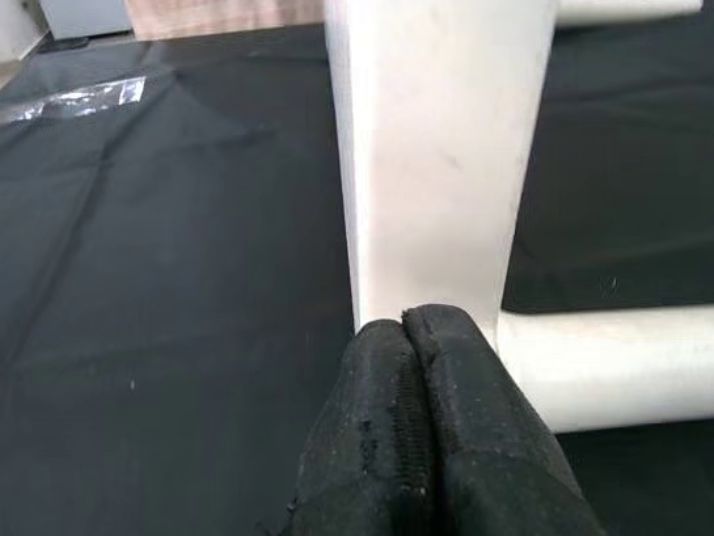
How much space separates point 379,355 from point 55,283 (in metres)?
0.265

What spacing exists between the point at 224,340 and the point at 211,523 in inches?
3.35

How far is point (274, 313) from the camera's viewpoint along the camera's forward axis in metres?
0.252

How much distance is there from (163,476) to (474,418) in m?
0.159

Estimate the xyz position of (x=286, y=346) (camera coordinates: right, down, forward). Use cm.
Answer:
(-3.1, 3.4, 23.4)

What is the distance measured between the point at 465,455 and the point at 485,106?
79 mm

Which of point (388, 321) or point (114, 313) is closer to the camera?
point (388, 321)

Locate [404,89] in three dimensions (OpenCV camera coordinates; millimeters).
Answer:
(10, -37, 112)

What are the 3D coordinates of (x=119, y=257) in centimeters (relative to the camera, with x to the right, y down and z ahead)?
(-13.2, -0.6, 30.1)

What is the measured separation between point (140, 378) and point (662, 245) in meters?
0.258

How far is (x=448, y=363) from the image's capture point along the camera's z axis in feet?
0.235

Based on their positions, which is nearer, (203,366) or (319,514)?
(319,514)

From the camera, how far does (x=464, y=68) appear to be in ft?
0.358

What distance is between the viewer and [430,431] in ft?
0.211

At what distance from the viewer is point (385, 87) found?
112 mm

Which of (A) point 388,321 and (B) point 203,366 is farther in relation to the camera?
(B) point 203,366

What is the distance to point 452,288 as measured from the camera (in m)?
0.144

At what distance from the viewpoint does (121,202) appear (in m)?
0.354

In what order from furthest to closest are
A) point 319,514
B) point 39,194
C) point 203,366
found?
point 39,194, point 203,366, point 319,514

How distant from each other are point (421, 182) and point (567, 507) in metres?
0.080

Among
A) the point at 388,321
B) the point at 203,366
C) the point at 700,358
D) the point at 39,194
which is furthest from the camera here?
the point at 39,194

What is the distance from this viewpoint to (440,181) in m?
0.122

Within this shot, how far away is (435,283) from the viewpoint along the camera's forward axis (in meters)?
0.143
